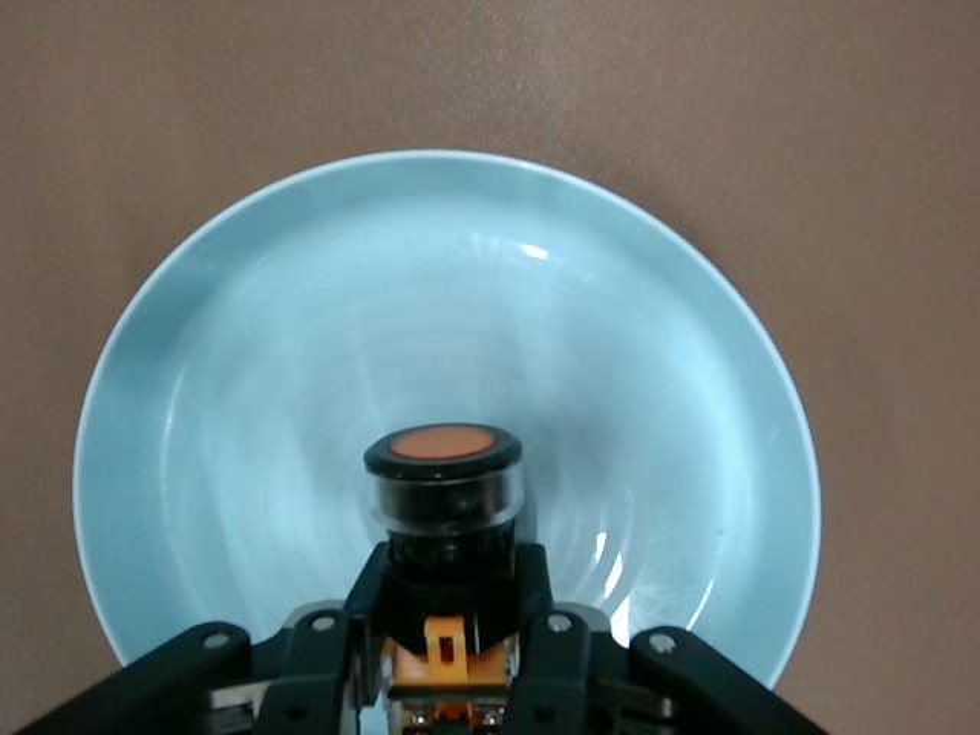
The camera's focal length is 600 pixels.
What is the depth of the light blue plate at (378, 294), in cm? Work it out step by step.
Actual size ≈ 17.3 cm
Opposite edges: (87, 398), (806, 425)
Size in pixels = √((806 − 87)² + (425 − 398)²) = 720 px
Depth = focal length × actual size / size in pixels = 600 × 17.3 / 720 = 14.4 cm
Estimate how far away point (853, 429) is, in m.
0.159
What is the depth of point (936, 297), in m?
0.151
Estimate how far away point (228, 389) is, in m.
0.158
